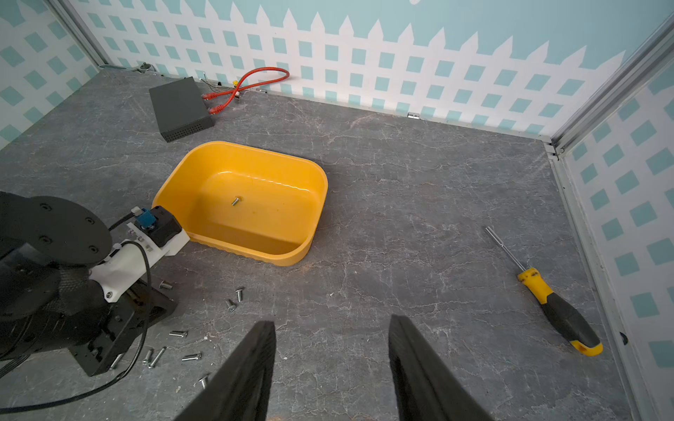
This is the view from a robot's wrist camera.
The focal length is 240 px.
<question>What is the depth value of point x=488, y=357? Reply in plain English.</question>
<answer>That's 30.9 cm.</answer>
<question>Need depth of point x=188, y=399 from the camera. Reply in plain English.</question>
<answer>It's roughly 28.2 cm from the lens.</answer>
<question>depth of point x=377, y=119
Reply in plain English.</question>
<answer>The depth is 55.1 cm.</answer>
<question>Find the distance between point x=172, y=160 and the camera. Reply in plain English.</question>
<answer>About 47.9 cm.</answer>
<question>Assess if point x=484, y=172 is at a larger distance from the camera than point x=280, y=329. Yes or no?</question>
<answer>Yes</answer>
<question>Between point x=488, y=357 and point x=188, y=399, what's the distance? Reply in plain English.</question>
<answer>The distance is about 38.0 cm.</answer>
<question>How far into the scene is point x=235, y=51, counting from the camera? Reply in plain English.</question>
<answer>Estimated at 57.9 cm.</answer>
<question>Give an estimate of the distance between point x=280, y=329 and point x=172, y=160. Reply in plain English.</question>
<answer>approx 38.5 cm</answer>
